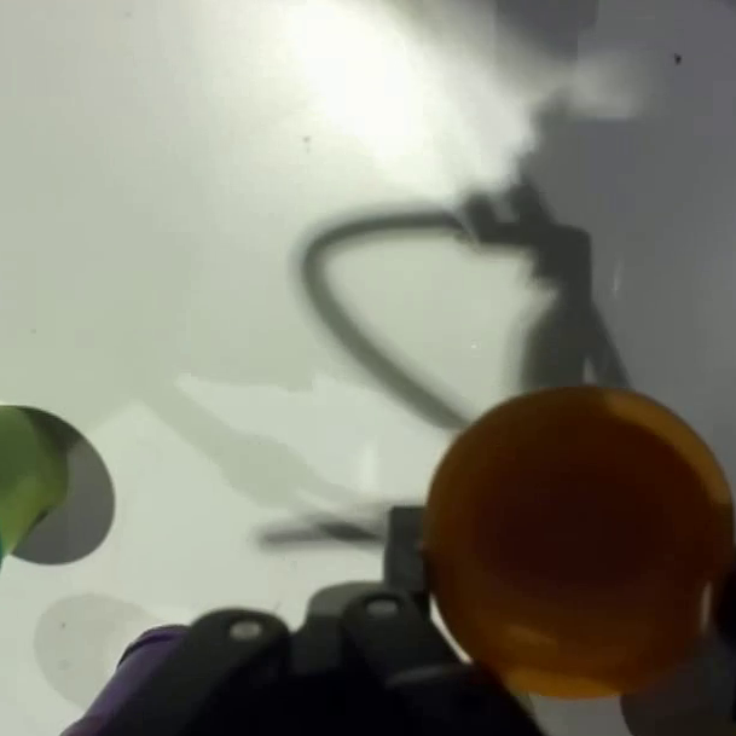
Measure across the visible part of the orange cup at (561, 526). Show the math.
Physical size ≈ 5.1 cm
Edges: (456, 436), (696, 641)
Size in pixels = sqrt((696 - 456)^2 + (641 - 436)^2) = 316 px
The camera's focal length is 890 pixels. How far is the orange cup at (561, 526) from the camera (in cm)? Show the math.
Distance = focal length * physical size / size in pixels = 890 * 5.1 / 316 = 14.4 cm
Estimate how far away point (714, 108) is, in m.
0.212
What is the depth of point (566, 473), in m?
0.144
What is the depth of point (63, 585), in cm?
28.7
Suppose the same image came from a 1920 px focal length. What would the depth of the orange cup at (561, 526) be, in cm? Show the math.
Distance = focal length * physical size / size in pixels = 1920 * 5.1 / 316 = 31.0 cm
